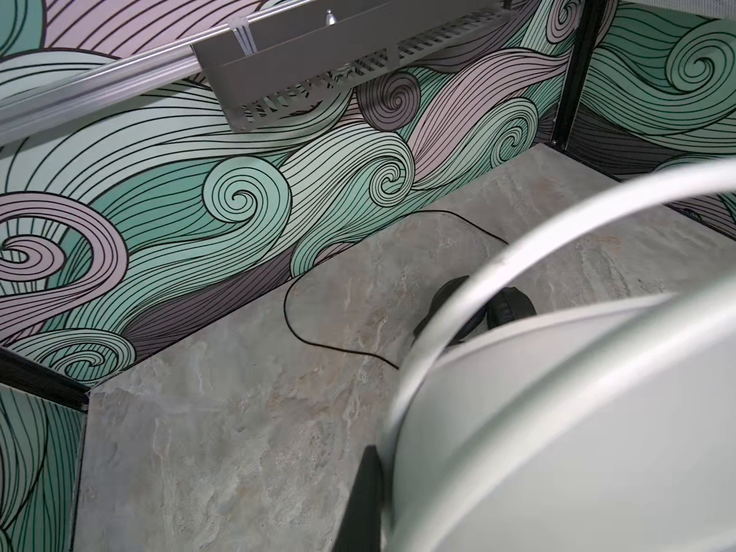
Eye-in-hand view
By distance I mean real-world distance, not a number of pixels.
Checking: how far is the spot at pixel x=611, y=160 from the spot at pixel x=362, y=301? 0.676 m
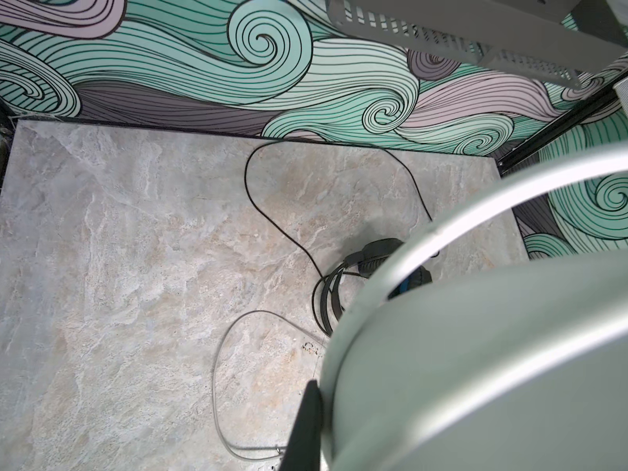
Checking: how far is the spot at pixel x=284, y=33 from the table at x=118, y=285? 0.470 m
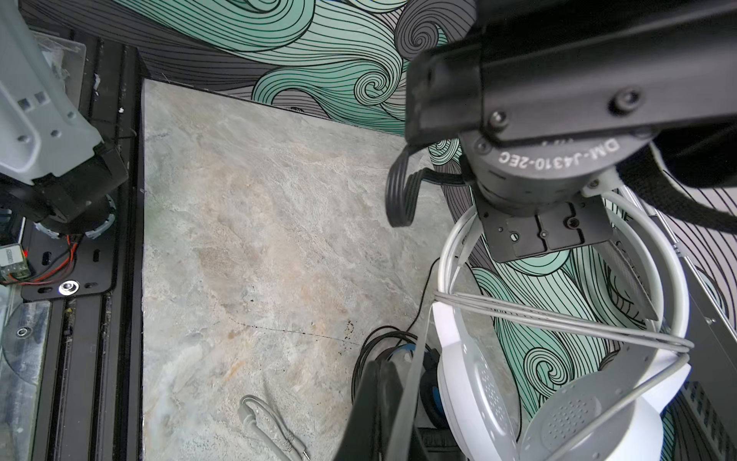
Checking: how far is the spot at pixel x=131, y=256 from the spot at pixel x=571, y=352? 0.843 m
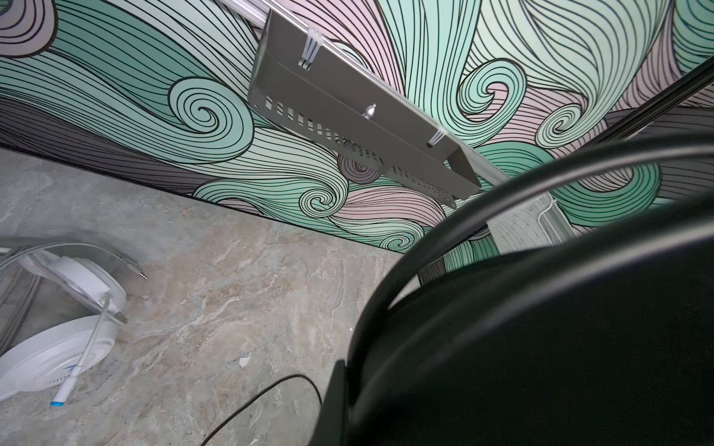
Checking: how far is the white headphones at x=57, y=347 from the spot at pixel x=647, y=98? 1.054 m
